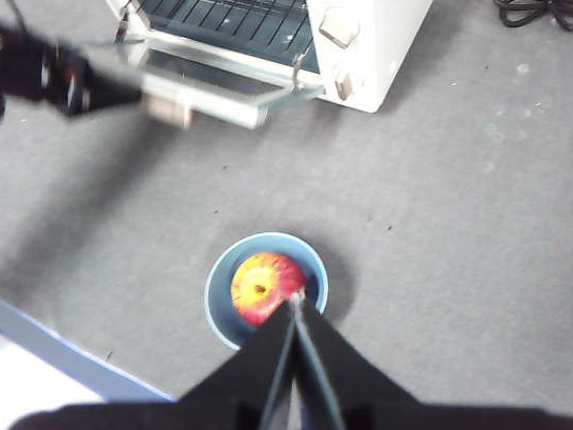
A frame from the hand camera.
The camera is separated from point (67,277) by 566 millimetres.
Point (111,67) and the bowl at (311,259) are 266 millimetres apart.
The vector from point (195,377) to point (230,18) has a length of 446 millimetres.
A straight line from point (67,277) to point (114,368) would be 129 millimetres long.
